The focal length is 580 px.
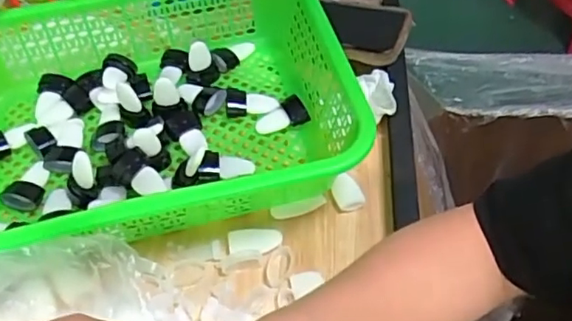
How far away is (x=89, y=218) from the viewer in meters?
0.40

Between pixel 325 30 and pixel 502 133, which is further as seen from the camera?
pixel 502 133

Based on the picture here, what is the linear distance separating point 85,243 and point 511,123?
48.8cm

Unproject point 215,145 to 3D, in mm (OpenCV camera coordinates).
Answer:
(-66, -14, 538)

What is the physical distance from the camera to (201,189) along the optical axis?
0.41 metres

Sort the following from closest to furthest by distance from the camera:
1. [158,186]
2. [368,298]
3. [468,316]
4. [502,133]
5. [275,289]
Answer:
[368,298]
[468,316]
[275,289]
[158,186]
[502,133]

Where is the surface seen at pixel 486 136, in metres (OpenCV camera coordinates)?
(0.238, -0.030, 0.684)

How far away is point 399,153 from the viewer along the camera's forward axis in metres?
0.51

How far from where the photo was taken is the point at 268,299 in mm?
439

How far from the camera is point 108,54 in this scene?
59.2 centimetres

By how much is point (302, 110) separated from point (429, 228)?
0.644 ft

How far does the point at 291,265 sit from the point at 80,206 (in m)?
0.19

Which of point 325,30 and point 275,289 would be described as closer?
point 275,289

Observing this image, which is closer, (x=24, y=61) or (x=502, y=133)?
(x=24, y=61)

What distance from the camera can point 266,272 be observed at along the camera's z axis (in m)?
0.45

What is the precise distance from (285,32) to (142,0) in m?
0.15

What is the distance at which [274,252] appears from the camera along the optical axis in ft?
1.53

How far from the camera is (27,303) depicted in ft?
1.35

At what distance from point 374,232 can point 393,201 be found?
0.03 metres

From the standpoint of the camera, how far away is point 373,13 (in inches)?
24.29

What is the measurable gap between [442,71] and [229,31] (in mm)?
272

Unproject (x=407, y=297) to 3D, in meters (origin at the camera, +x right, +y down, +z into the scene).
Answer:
(0.073, 0.081, 0.351)

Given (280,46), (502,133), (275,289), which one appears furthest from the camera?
(502,133)
